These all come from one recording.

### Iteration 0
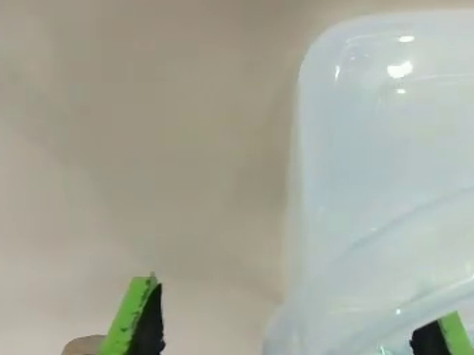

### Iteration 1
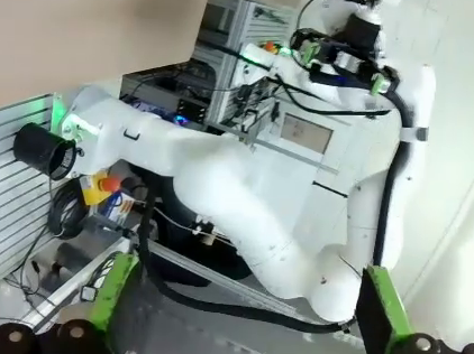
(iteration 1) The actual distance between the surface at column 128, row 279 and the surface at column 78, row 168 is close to 809 millimeters.
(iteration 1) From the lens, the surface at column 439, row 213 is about 3231 millimeters away.
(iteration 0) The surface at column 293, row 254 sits 205 millimeters from the camera.
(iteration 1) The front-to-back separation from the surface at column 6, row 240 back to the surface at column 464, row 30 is 1913 millimeters.
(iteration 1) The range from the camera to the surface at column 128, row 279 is 134 millimeters.
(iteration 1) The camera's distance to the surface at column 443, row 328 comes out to 2703 millimeters.
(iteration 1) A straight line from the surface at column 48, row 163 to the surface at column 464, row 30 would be 3110 millimeters long.
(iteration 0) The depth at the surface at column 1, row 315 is 233 millimeters.
